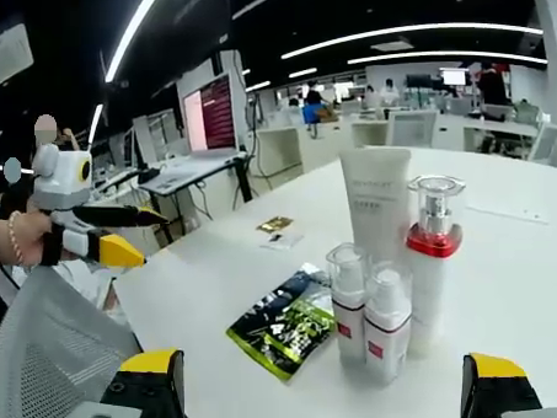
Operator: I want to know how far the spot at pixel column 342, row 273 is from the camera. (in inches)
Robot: It's about 6.9 inches away.
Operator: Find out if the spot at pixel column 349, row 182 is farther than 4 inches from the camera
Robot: yes
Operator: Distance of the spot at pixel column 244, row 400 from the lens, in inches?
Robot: 7.7 inches.
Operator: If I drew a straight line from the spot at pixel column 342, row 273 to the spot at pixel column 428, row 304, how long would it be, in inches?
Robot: Somewhere around 3.0 inches.
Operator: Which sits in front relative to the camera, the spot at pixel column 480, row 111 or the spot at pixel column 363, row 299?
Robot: The spot at pixel column 363, row 299 is in front.
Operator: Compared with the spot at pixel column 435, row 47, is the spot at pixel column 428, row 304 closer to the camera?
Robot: yes
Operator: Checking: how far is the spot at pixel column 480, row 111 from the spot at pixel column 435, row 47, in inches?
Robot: 102.0 inches
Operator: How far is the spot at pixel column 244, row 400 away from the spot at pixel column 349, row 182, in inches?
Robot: Around 8.8 inches.
